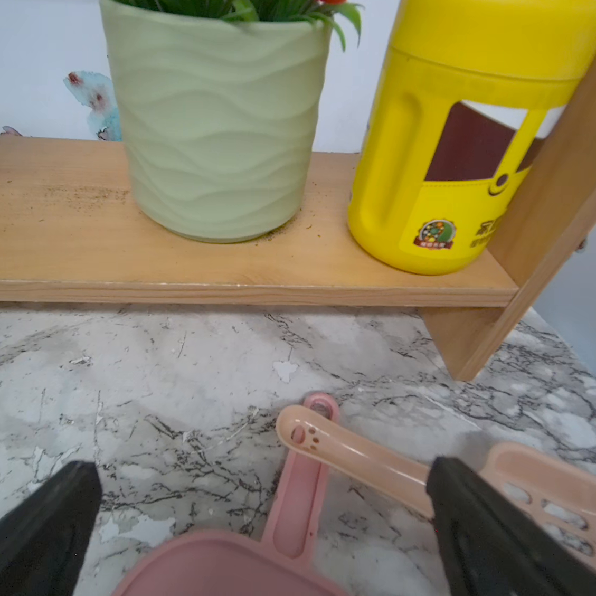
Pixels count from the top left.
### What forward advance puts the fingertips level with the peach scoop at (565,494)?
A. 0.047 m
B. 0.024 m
A. 0.047 m

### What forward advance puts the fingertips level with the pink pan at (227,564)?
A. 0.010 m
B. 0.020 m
B. 0.020 m

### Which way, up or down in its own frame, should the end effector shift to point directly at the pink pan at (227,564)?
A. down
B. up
A. down

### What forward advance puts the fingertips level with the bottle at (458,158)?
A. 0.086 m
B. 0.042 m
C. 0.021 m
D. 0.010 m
A. 0.086 m

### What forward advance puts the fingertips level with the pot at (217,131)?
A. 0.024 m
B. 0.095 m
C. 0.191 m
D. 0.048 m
B. 0.095 m

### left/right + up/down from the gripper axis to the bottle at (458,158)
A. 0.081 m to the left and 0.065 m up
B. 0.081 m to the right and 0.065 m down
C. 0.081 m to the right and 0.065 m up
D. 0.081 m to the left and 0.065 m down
C. 0.081 m to the right and 0.065 m up

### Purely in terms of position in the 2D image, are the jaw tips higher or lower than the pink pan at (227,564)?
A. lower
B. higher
B. higher

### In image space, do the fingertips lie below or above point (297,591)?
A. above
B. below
A. above

